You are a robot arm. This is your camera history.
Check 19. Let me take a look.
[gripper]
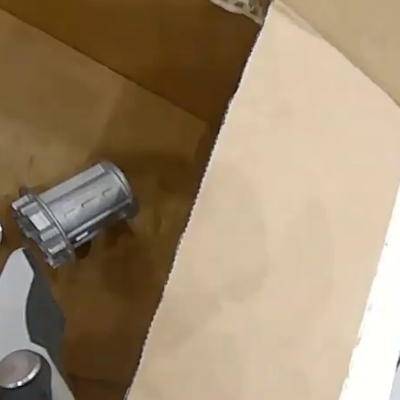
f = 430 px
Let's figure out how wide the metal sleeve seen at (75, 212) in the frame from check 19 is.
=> Around 4.3 centimeters across.
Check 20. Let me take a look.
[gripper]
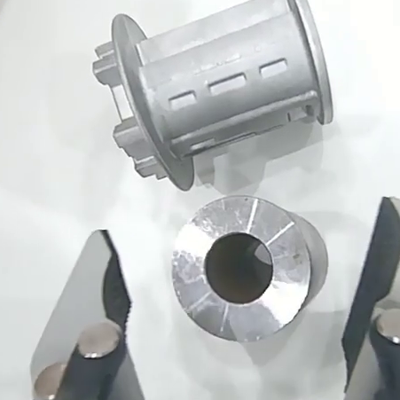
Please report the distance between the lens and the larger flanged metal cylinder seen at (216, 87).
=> Looks like 12.6 centimeters.
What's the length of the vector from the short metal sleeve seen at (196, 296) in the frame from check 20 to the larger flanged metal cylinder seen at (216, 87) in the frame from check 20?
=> Roughly 6.1 centimeters in a straight line.
